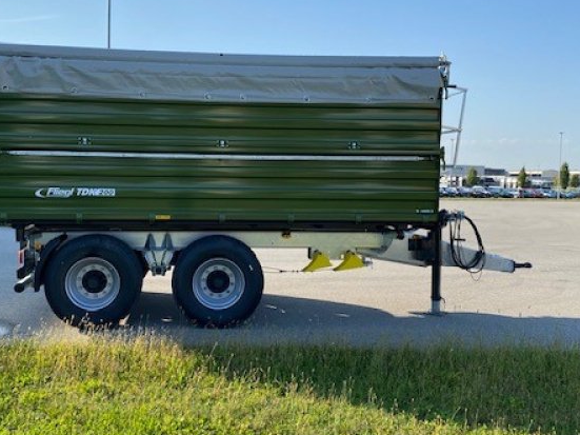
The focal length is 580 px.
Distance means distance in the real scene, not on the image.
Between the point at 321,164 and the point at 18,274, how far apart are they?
3.90m

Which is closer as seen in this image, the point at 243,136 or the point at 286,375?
the point at 286,375

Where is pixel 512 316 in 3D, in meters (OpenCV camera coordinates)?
(3.05, 1.36, 8.29)

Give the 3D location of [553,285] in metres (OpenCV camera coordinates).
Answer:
(4.64, 1.20, 10.68)

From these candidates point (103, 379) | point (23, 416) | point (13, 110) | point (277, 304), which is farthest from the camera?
point (277, 304)

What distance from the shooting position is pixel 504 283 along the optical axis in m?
10.7

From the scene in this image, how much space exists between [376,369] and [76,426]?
267 centimetres

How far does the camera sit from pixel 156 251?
22.8 feet

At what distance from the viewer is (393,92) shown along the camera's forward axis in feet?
23.3

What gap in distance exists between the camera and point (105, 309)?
22.0 ft

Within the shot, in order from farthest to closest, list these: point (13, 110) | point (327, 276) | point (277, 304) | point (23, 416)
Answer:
point (327, 276), point (277, 304), point (13, 110), point (23, 416)

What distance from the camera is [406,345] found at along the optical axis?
19.5 feet

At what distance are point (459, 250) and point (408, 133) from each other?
6.07 ft

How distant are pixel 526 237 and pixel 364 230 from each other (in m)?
14.5

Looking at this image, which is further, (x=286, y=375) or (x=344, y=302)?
(x=344, y=302)

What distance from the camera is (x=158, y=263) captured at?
696cm

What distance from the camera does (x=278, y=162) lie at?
22.8ft

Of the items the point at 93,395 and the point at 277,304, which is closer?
the point at 93,395

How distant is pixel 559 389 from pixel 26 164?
5.79 metres

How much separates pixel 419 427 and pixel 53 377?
2895 mm

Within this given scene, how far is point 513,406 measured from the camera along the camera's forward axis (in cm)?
464

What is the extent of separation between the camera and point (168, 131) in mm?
6699

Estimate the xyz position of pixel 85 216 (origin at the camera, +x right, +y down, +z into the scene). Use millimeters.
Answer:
(-2394, -12, 6633)
